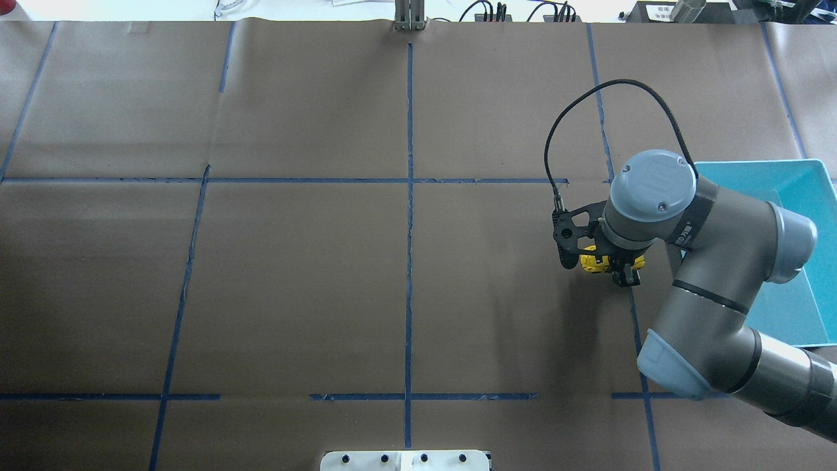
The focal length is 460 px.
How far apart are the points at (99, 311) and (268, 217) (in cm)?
32.7
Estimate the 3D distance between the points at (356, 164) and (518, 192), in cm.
32.2
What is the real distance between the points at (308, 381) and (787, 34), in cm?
125.9
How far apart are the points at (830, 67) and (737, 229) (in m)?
0.874
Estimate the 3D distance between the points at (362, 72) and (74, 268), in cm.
66.7
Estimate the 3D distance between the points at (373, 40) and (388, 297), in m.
0.586
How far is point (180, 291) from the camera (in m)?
0.817
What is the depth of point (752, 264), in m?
0.454
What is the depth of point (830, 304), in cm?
79.7
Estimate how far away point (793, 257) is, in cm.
44.3
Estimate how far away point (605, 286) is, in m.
0.826
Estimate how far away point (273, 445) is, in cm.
72.9
